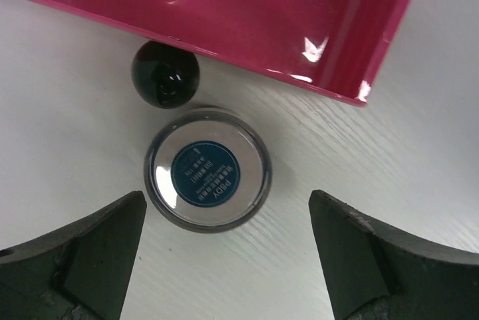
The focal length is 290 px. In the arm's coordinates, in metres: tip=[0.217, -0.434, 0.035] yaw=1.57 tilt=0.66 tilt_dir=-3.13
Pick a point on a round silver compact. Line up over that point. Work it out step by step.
Round silver compact: pixel (208, 170)
Spot straight below the gripper: (227, 196)
Gap right in the image ≈ -0.009 m
Gap up in the image ≈ 0.015 m
Image right, in the arm's axes = (cos(yaw), sin(yaw)) = (cos(1.57), sin(1.57)) = (0.001, 1.000)
Image up, in the arm's axes = (-sin(yaw), cos(yaw)) = (-1.000, 0.001)
Move = gap right * image right + gap up * image up = -0.009 * (0.001, 1.000) + 0.015 * (-1.000, 0.001) = (-0.015, -0.009) m
New position = tip + move = (0.217, -0.434) + (-0.015, -0.009) = (0.202, -0.443) m
Distance to move = sqrt((-0.015)^2 + (-0.009)^2) = 0.017 m
Already lined up (within 0.02 m)? 0.017 < 0.02, so yes
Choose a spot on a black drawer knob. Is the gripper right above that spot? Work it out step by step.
Black drawer knob: pixel (165, 75)
Spot straight below the gripper: (227, 196)
Gap right in the image ≈ -0.025 m
Gap up in the image ≈ 0.059 m
Image right, in the arm's axes = (cos(yaw), sin(yaw)) = (cos(1.57), sin(1.57)) = (0.001, 1.000)
Image up, in the arm's axes = (-sin(yaw), cos(yaw)) = (-1.000, 0.001)
Move = gap right * image right + gap up * image up = -0.025 * (0.001, 1.000) + 0.059 * (-1.000, 0.001) = (-0.059, -0.025) m
New position = tip + move = (0.217, -0.434) + (-0.059, -0.025) = (0.158, -0.459) m
Distance to move = sqrt((-0.059)^2 + (-0.025)^2) = 0.064 m
Lined up (within 0.02 m)? 0.064 >= 0.02, so no
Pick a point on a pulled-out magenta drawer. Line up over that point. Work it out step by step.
Pulled-out magenta drawer: pixel (257, 33)
Spot straight below the gripper: (227, 196)
Gap right in the image ≈ 0.015 m
Gap up in the image ≈ 0.081 m
Image right, in the arm's axes = (cos(yaw), sin(yaw)) = (cos(1.57), sin(1.57)) = (0.001, 1.000)
Image up, in the arm's axes = (-sin(yaw), cos(yaw)) = (-1.000, 0.001)
Move = gap right * image right + gap up * image up = 0.015 * (0.001, 1.000) + 0.081 * (-1.000, 0.001) = (-0.081, 0.015) m
New position = tip + move = (0.217, -0.434) + (-0.081, 0.015) = (0.136, -0.419) m
Distance to move = sqrt((-0.081)^2 + 0.015^2) = 0.082 m
Already lined up (within 0.02 m)? 0.082 >= 0.02, so no
